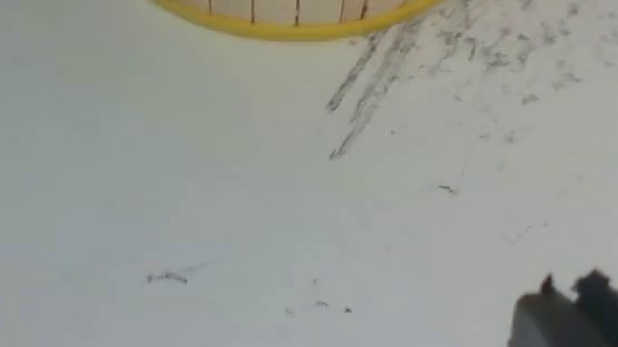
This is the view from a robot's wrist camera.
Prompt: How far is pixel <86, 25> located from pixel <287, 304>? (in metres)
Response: 0.153

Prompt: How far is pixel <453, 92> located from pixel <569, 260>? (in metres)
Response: 0.083

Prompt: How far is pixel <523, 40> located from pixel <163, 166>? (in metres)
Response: 0.165

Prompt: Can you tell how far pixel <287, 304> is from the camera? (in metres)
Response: 0.411

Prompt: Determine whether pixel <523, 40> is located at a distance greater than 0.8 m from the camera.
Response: No.

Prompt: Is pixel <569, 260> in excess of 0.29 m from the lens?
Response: Yes.

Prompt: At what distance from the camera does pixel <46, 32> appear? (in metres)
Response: 0.441

